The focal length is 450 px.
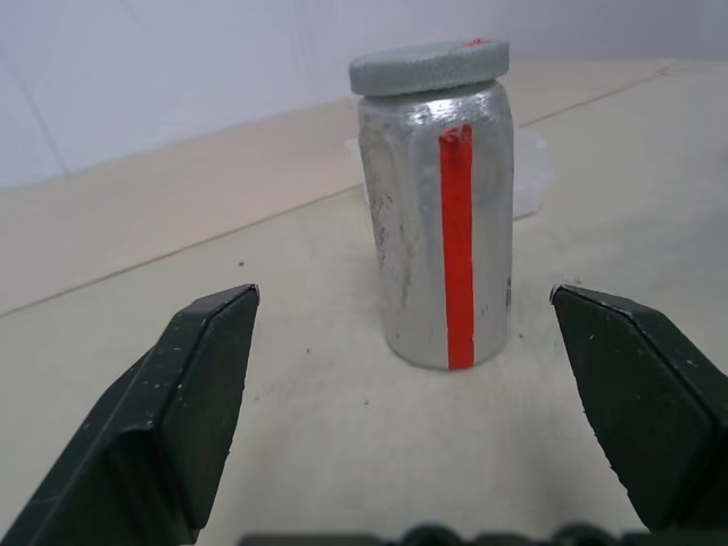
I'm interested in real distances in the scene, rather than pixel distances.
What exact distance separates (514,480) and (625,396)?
0.203 ft

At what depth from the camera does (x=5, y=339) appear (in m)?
0.234

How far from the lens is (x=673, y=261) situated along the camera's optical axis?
8.21 inches

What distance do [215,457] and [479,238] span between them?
4.07 inches

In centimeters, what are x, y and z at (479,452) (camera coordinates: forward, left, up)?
(13.6, -3.5, -5.5)

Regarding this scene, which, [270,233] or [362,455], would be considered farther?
[270,233]

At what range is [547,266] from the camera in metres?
0.220

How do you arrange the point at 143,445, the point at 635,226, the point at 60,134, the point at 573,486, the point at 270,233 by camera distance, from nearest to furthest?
1. the point at 143,445
2. the point at 573,486
3. the point at 635,226
4. the point at 270,233
5. the point at 60,134

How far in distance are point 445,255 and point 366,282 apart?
88 mm

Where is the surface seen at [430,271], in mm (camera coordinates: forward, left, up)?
(151, -22, 0)

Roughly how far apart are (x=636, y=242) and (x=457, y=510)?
6.85 inches

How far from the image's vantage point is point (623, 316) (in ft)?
0.256

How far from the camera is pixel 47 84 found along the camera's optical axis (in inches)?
21.80

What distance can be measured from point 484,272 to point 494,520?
0.074m

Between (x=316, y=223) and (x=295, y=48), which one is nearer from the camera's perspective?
(x=316, y=223)

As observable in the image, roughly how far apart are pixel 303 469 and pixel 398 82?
120 millimetres

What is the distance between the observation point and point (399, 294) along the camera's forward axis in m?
0.163

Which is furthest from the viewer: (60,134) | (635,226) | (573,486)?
(60,134)

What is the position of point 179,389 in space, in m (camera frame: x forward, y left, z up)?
(0.063, 0.026, -0.017)

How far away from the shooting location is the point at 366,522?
122mm

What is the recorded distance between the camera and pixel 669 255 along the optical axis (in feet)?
0.699

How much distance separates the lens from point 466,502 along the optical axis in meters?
0.123

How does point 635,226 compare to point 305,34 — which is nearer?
point 635,226
